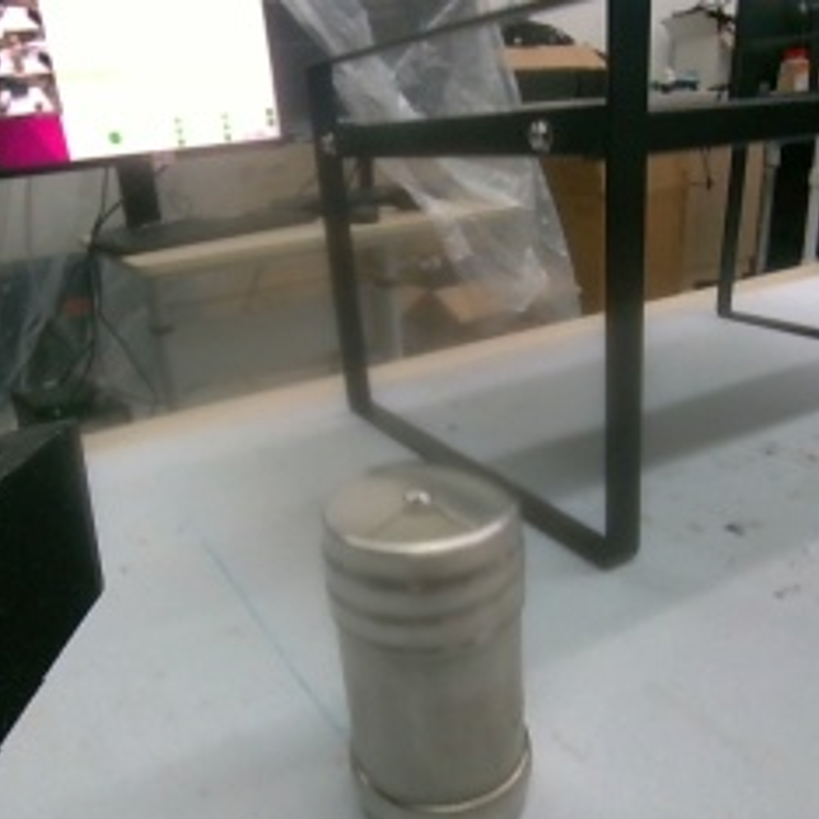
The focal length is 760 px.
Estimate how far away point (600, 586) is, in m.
0.260
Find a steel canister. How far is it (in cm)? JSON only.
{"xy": [428, 645], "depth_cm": 14.7}
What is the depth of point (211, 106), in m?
1.575
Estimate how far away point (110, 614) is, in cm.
26.7
